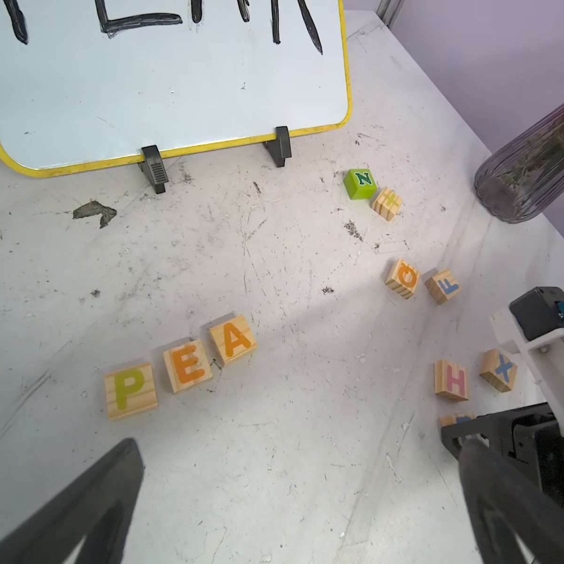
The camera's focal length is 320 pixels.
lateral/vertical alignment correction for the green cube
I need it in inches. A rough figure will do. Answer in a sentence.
To face the green cube head-on, the hand should translate 3 inches right and 0 inches up.

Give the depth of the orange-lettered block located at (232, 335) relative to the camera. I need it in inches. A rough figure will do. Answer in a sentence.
The estimated depth of the orange-lettered block located at (232, 335) from the camera is 10 inches.

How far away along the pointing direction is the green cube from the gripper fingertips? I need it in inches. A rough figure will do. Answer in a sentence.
Only counting the approach direction, the green cube is forward of the fingertip plane by 13 inches.

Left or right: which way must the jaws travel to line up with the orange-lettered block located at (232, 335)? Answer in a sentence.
Relative to my fingers, the orange-lettered block located at (232, 335) is on my left.

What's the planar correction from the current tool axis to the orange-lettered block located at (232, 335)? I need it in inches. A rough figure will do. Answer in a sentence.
In gripper coordinates, pointing the fingers straight at the orange-lettered block located at (232, 335) calls for a shift of 2 inches left and 3 inches down.

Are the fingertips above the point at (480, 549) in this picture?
Yes.

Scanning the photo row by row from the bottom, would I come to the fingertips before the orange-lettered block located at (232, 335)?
Yes.

